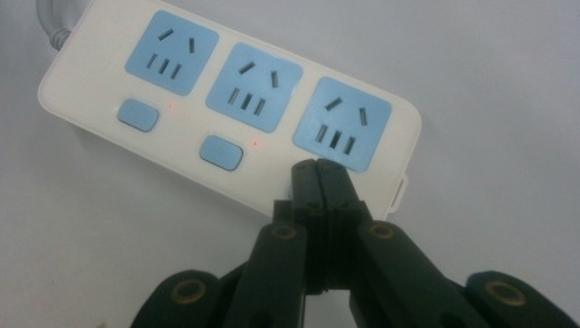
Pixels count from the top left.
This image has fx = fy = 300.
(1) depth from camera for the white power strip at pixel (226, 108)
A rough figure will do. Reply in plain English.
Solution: The distance between the lens and the white power strip at pixel (226, 108) is 13 cm.
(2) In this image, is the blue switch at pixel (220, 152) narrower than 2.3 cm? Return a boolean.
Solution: true
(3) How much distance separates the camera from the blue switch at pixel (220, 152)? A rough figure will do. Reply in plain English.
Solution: Seen from the camera, the blue switch at pixel (220, 152) lies at a depth of 13 cm.
